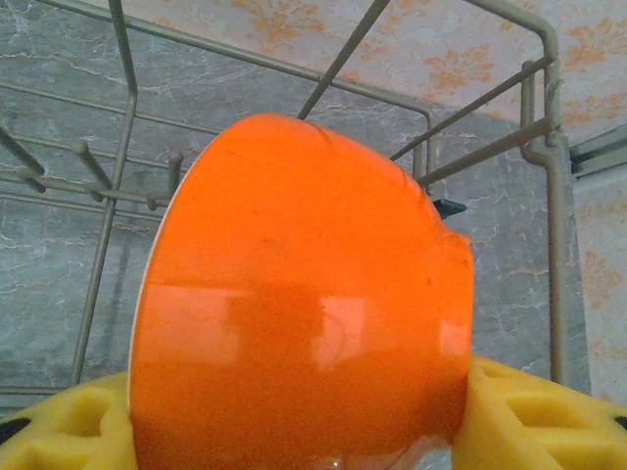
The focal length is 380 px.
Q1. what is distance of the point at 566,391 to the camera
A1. 2.8 inches.

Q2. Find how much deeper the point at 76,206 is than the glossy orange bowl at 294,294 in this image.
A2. 5.2 inches.

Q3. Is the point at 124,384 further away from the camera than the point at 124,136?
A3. No.

